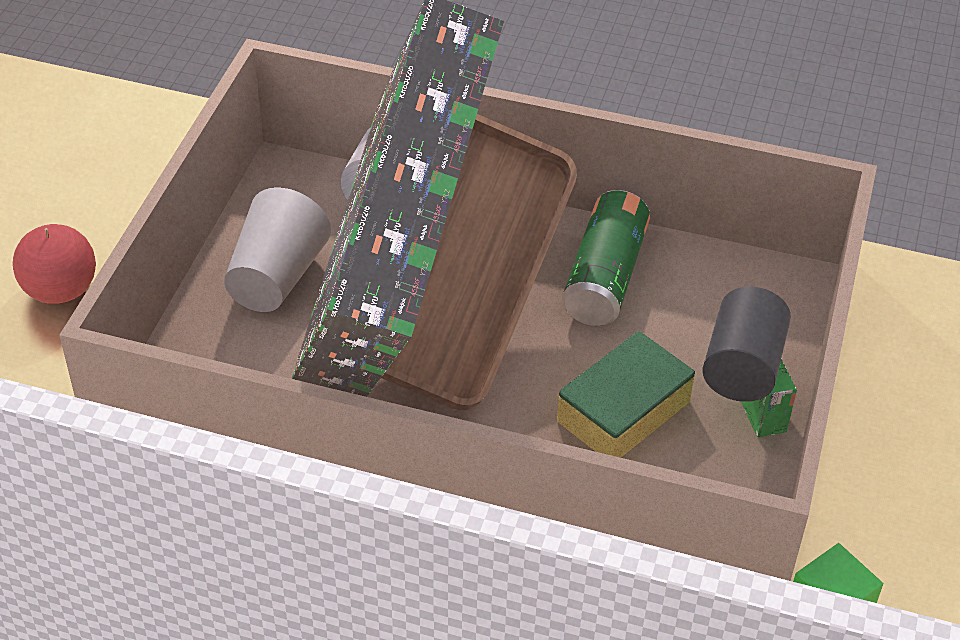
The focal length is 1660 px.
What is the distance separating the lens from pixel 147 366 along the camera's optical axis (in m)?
1.321

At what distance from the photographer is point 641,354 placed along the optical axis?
1425 millimetres

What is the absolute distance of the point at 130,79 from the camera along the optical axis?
2946 millimetres

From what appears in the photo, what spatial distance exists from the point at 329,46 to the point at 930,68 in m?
1.089

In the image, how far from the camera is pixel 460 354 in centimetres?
143.8

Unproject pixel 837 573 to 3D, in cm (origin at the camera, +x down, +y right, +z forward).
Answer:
(19.4, 27.3, 127.1)

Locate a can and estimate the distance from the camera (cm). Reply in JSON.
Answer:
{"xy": [606, 258], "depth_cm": 148.6}

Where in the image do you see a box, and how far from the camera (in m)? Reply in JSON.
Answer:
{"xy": [399, 200], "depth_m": 1.206}

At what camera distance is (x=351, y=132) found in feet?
5.313

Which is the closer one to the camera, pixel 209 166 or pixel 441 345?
pixel 441 345

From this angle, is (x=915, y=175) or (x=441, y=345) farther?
(x=915, y=175)

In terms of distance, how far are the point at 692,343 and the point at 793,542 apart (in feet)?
0.942

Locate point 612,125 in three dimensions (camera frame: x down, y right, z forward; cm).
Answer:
(-17.8, 12.1, 151.9)

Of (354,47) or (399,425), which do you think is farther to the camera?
(354,47)

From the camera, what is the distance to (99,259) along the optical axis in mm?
1551

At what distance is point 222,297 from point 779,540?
1.849ft

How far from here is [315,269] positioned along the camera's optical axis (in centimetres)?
154.3

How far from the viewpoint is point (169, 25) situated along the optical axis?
3.054m

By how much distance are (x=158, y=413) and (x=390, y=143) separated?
0.321 meters
